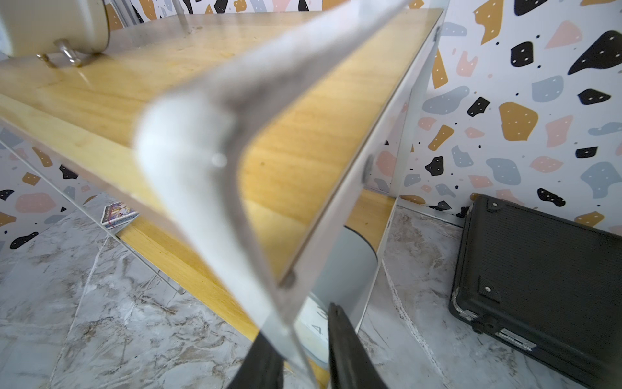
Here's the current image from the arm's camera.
Prompt: Give the along-axis distance from the fingertip plane to the flat black case at (538, 286). No need to be exact.
Response: 14 centimeters.

Prompt: What direction, left or right, puts the gripper in line with the flat black case at (538, 286)?
Response: Right.

